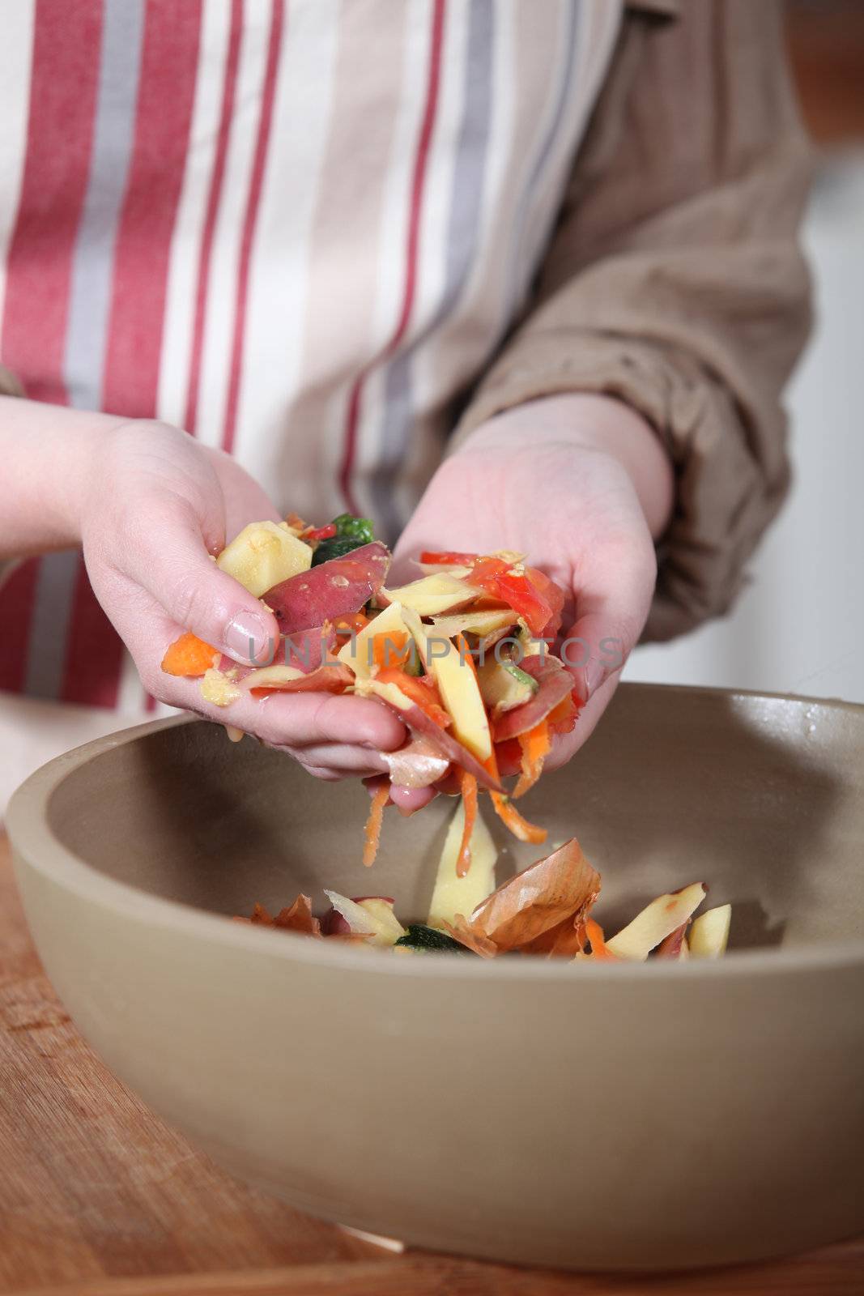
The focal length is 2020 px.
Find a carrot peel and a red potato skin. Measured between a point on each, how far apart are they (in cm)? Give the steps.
Carrot peel: at (469, 822), depth ≈ 58.6 cm
Red potato skin: at (443, 743), depth ≈ 56.8 cm
Offset in the image plane ≈ 2.5 cm
Depth offset = 58.6 − 56.8 = 1.8 cm
Total distance = √(offset in the image plane² + depth offset²) = √(2.5² + 1.8²) = 3.1 cm
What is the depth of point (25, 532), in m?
0.730
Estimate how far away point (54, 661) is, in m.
0.868
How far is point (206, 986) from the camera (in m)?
0.462
